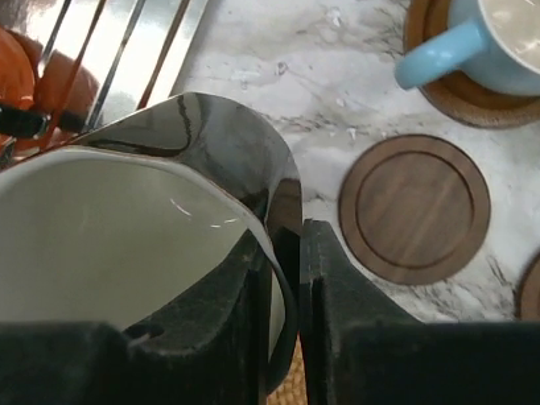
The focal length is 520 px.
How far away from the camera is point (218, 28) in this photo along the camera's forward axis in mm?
316

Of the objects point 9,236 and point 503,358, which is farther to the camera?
point 9,236

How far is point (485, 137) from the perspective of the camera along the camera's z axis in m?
0.300

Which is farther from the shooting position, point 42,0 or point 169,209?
point 42,0

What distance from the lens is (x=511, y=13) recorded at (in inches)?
11.34

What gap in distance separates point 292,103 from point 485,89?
0.114 meters

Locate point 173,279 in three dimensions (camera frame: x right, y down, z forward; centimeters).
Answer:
(-3.1, 2.5, 17.6)

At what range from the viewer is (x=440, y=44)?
201 millimetres

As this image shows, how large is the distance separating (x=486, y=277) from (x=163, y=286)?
0.212 metres

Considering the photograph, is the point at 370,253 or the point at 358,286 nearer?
the point at 358,286

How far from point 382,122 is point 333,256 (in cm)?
21.1

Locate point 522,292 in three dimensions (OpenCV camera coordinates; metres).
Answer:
(0.149, 0.053, 0.299)

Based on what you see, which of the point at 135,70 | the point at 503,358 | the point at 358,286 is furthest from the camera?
the point at 135,70

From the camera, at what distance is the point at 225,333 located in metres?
0.074

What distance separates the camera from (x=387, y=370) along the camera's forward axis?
0.033 metres

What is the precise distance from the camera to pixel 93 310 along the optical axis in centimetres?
15.9

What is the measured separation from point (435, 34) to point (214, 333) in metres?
0.268

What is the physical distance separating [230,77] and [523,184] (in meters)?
0.189

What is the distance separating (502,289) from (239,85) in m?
0.201

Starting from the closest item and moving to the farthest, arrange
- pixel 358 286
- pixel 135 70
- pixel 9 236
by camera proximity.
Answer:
pixel 358 286
pixel 9 236
pixel 135 70

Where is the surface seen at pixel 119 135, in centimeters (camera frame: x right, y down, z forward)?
(-3.8, -1.7, 13.4)

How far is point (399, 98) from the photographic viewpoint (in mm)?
305

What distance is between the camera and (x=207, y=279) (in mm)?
101
